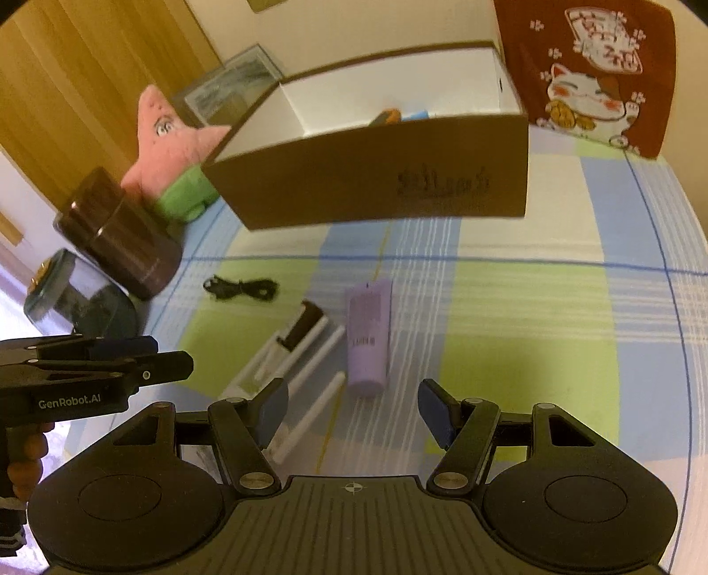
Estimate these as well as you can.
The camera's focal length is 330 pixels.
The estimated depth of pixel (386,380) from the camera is 0.241m.
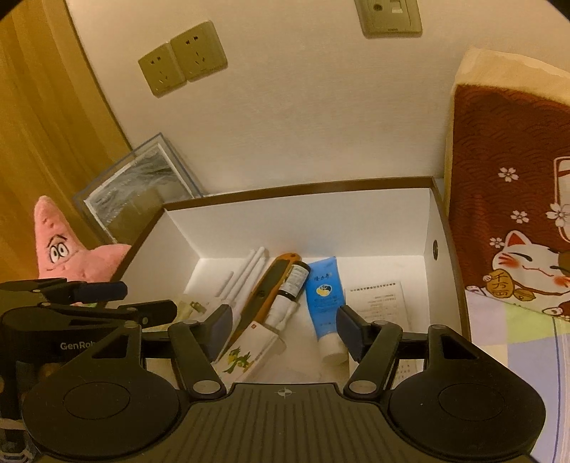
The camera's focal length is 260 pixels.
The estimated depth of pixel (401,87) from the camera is 0.308m.
